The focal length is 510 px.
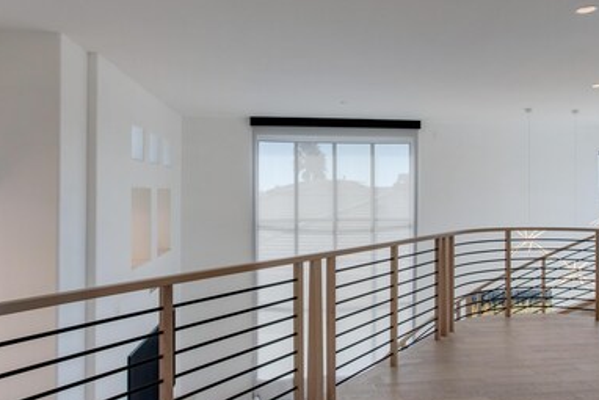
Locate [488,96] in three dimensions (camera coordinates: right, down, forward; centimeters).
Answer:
(239, -131, 627)

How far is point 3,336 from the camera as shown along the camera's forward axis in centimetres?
397

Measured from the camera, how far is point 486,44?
4044 millimetres

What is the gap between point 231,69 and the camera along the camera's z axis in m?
5.09

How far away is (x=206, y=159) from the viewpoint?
322 inches

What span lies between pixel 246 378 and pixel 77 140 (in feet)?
16.8

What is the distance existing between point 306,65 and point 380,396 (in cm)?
300

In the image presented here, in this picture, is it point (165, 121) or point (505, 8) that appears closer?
point (505, 8)

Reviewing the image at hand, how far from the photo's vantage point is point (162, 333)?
83.8 inches

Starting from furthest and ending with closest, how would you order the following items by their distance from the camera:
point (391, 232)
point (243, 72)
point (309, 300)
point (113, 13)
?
point (391, 232) → point (243, 72) → point (113, 13) → point (309, 300)

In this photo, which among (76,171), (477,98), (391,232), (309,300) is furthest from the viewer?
(391,232)

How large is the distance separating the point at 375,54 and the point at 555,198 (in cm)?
634

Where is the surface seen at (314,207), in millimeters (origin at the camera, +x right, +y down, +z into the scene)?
(265, 121, 8513)

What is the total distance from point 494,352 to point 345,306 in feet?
15.8

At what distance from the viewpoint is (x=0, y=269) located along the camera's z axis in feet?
13.0

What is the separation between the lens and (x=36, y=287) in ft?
13.1

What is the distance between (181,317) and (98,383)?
3.19m

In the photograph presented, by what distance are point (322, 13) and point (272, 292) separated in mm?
5665

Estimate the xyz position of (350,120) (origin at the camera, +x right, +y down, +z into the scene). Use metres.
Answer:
(0.82, -1.27, 8.02)

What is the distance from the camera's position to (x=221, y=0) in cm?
325

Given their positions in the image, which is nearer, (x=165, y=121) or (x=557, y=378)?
(x=557, y=378)

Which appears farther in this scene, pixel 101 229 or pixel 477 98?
pixel 477 98

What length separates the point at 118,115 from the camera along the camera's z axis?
519cm
